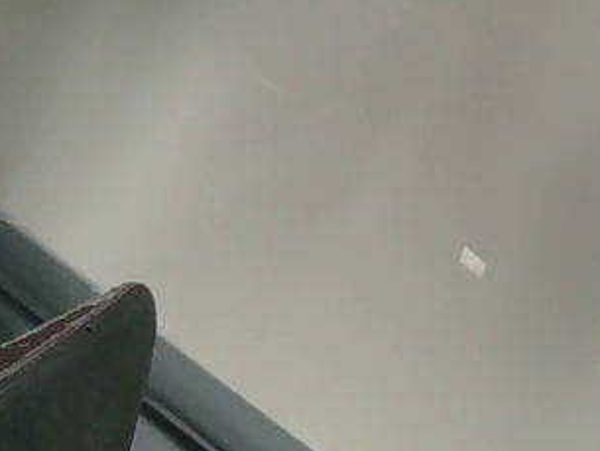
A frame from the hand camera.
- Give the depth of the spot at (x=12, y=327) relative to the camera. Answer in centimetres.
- Approximately 45.9cm.
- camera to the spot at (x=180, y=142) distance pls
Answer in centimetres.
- It's 42.3cm away.
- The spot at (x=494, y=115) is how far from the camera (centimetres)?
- Around 34.8cm.
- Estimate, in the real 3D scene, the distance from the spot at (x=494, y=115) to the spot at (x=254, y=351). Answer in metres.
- 0.166m
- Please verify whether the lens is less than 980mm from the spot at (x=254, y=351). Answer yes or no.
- yes
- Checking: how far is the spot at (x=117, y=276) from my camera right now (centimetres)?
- About 43.5cm.
